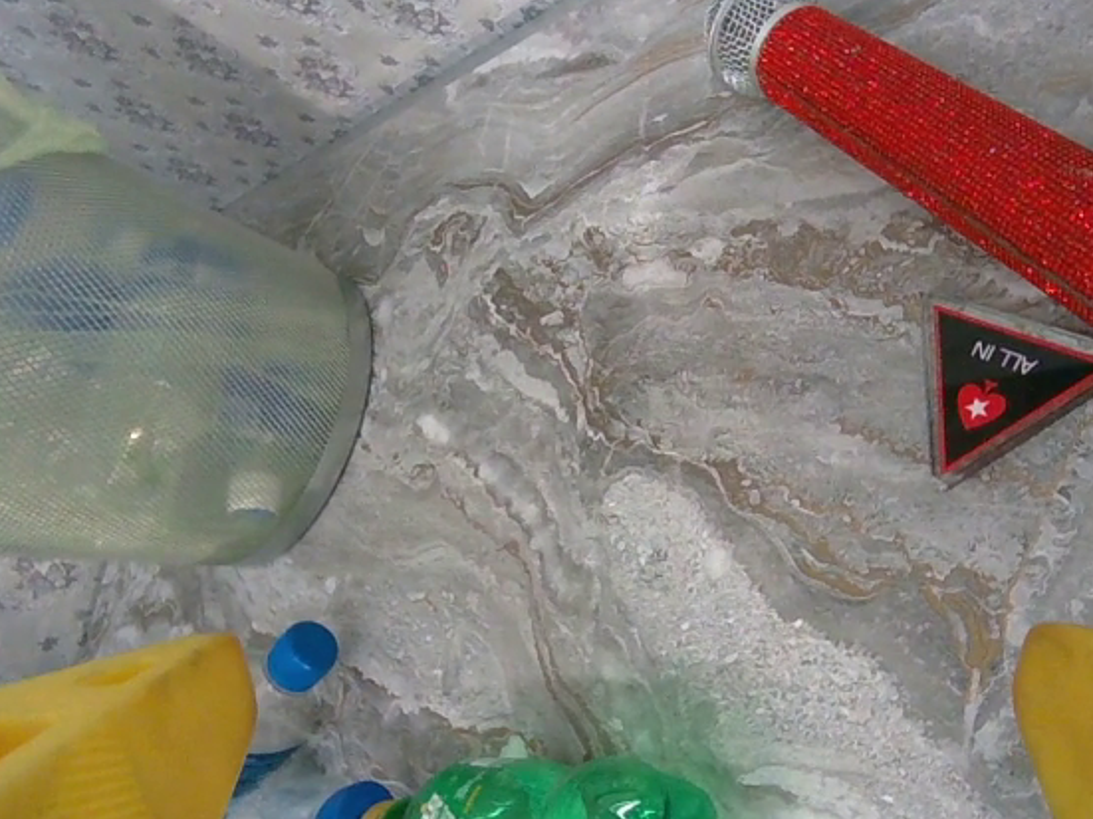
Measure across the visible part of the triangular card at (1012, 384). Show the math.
Physical size ≈ 4.7 cm
Opposite edges: (962, 306), (1041, 427)
Size in the image = √((1041 - 962)² + (427 - 306)²) = 145 px
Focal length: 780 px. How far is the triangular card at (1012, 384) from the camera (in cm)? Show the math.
Depth = focal length × physical size / size in the image = 780 × 4.7 / 145 = 25.3 cm
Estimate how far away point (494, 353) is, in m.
0.415
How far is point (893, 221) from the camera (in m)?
0.289
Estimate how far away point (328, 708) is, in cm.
41.5
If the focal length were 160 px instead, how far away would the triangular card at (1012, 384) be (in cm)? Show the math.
Depth = focal length × physical size / size in the image = 160 × 4.7 / 145 = 5.2 cm
